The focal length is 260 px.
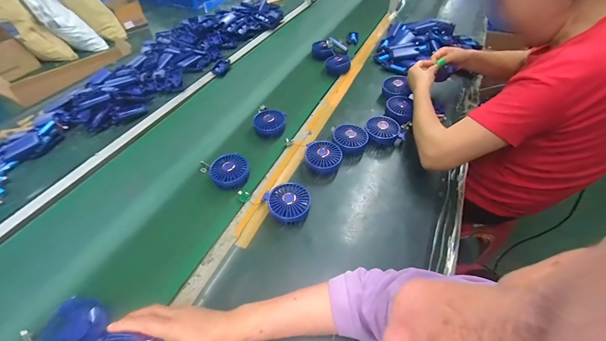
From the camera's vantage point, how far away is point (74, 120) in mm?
732

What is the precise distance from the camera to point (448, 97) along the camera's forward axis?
786 millimetres

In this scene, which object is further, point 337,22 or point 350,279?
point 337,22

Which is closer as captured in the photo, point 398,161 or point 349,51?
point 398,161

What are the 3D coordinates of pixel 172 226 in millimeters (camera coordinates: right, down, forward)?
(-280, 122, 570)

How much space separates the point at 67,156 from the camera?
0.673m

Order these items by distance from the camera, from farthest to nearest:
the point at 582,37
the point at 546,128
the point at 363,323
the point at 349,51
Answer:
the point at 349,51 → the point at 546,128 → the point at 582,37 → the point at 363,323

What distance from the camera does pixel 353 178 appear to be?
0.631m

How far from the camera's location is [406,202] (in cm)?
58.6

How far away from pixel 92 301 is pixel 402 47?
1.059 m

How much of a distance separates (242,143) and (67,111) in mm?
497

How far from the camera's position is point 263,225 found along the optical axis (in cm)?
53.8

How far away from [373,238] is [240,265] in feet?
0.864

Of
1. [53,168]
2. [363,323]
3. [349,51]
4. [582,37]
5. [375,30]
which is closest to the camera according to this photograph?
[363,323]

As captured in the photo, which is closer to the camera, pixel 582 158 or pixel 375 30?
pixel 582 158

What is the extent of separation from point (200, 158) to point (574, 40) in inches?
31.75

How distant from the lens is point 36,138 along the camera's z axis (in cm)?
68.5

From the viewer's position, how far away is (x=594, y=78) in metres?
0.429

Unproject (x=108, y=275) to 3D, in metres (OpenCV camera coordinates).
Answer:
(-0.351, 0.189, 0.475)

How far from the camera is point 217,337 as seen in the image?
34.4 centimetres

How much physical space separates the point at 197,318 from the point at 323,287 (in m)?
0.186

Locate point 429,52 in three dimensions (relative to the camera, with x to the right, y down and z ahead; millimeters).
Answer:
(426, -399, 891)

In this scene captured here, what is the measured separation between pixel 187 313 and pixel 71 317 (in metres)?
0.230
